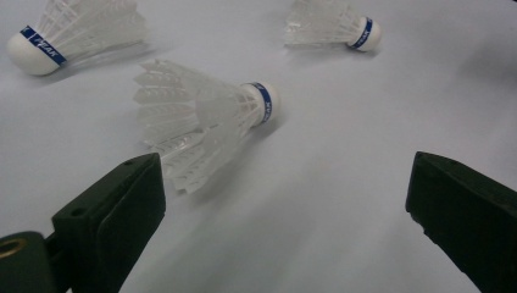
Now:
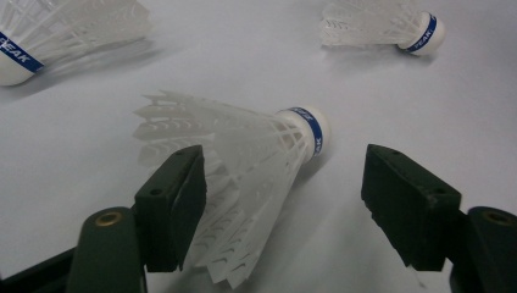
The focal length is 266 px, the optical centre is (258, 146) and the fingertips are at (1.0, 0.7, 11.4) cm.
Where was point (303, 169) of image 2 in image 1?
[261, 132]
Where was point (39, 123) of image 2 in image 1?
[63, 101]
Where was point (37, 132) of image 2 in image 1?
[61, 106]
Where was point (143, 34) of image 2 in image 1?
[141, 38]
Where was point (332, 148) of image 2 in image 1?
[284, 117]
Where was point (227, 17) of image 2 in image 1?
[209, 25]
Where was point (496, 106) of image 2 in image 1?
[425, 89]
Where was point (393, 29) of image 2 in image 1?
[338, 30]
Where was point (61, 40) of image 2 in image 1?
[81, 41]
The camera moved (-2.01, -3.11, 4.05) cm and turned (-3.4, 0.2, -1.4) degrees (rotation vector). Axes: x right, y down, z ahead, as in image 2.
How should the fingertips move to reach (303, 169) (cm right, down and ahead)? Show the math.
Match in image 1: (261, 132)
Lens distortion: small
Without the rotation = (261, 132) rotated by (3.4, -0.2, 1.4) degrees = (261, 116)
Parallax in y = 116 - 169 = -53 px
Pixels from centre = 116 - 146 = -30 px
Depth = (focal length * move down - pixels from centre * move ahead) / parallax = (266 * (-3.11) - (-30) * 4.05) / (-53) = (-827.26 - (-121.5)) / (-53) = -705.76 / (-53) = 13.3 cm
Right of the camera = (x - centre x) * depth / focal length = (303 - 258) * 13.3 / 266 = 2.2 cm
Down from the camera = (y - centre y) * depth / focal length = (169 - 146) * 13.3 / 266 = 1.2 cm
From the fingertips = (right, down, depth) - fingertips = (2.2, 1.2, 13.3) - (1.0, 0.7, 11.4) = (1.2, 0.5, 1.9) cm
Is that point where the fingertips would close? no
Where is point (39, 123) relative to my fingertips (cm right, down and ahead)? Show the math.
Match in image 1: (63, 101)
Lens distortion: small
Without the rotation = (63, 101) rotated by (3.4, -0.2, 1.4) degrees = (60, 80)
Parallax in y = 80 - 123 = -43 px
Pixels from centre = 80 - 146 = -66 px
Depth = (focal length * move down - pixels from centre * move ahead) / parallax = (266 * (-3.11) - (-66) * 4.05) / (-43) = (-827.26 - (-267.3)) / (-43) = -559.96 / (-43) = 13.0 cm
Right of the camera: about -10.9 cm
Down from the camera: about -1.1 cm
From the fingertips = (right, down, depth) - fingertips = (-10.9, -1.1, 13.0) - (1.0, 0.7, 11.4) = (-11.9, -1.8, 1.6) cm
Is that point where the fingertips would close? no
